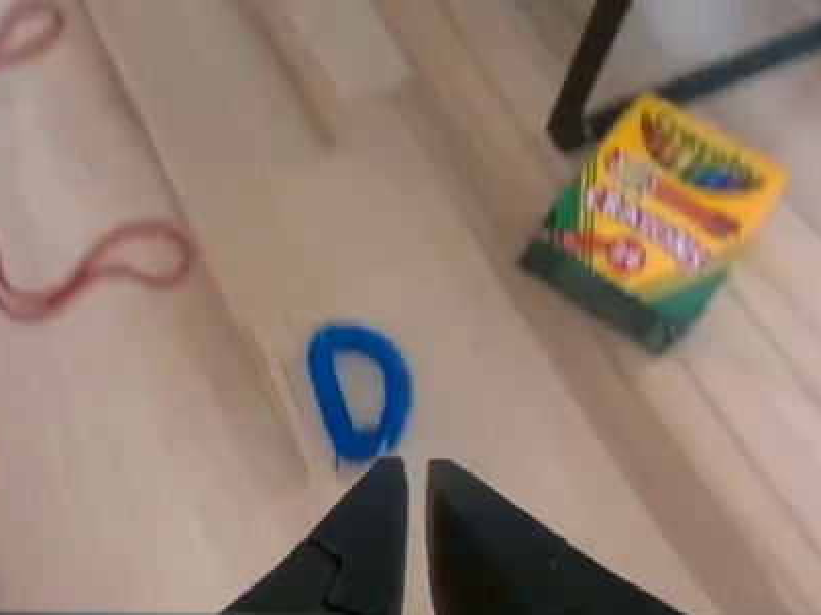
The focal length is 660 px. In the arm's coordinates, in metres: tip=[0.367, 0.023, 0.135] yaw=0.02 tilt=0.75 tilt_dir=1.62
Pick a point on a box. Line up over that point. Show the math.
Box: pixel (657, 216)
Spot straight below the gripper: (399, 570)
Gap right in the image ≈ 0.107 m
Gap up in the image ≈ 0.137 m
Image right, in the arm's axes = (cos(yaw), sin(yaw)) = (cos(0.02), sin(0.02)) = (1.000, 0.020)
Image up, in the arm's axes = (-sin(yaw), cos(yaw)) = (-0.020, 1.000)
Move = gap right * image right + gap up * image up = 0.107 * (1.000, 0.020) + 0.137 * (-0.020, 1.000) = (0.104, 0.139) m
Target = tip + move = (0.367, 0.023) + (0.104, 0.139) = (0.471, 0.162) m
Length of the move = sqrt(0.104^2 + 0.139^2) = 0.174 m
Lined up to begin with (within 0.02 m)? 0.174 >= 0.02, so no
